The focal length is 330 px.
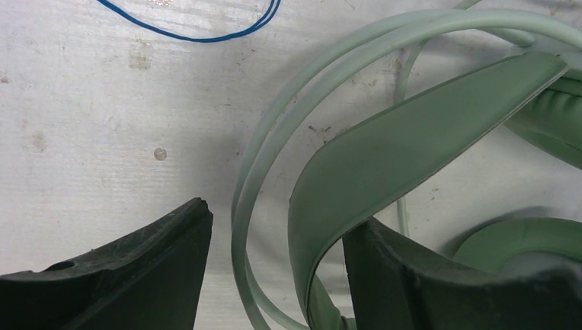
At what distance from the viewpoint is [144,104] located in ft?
0.539

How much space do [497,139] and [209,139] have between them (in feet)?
0.573

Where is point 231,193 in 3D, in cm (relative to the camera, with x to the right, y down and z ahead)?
(-3.4, 1.6, 18.7)

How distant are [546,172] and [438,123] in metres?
0.155

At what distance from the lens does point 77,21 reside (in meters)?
0.148

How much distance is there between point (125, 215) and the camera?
181 mm

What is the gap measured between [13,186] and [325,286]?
189 millimetres

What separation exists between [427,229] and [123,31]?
0.687ft

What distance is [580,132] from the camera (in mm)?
136

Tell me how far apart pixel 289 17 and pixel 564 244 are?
0.695 feet

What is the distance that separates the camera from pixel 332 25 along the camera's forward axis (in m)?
0.168

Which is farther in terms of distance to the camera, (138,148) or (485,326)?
(138,148)

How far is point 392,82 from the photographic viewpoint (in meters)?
0.183

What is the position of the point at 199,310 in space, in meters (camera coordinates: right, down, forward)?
(-0.058, 0.093, 0.208)

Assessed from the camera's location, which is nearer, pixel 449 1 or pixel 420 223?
pixel 449 1

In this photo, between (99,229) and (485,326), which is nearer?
(485,326)

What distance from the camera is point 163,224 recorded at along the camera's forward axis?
0.106 metres

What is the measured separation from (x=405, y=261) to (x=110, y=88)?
154mm

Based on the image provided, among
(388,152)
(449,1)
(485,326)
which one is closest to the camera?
(485,326)

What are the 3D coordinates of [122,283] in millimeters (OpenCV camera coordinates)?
(-37, 26, 70)

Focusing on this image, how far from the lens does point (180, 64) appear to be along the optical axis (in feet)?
0.531

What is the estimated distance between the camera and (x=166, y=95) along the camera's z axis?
165 mm

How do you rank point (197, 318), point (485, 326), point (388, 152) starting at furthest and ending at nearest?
point (197, 318) → point (388, 152) → point (485, 326)
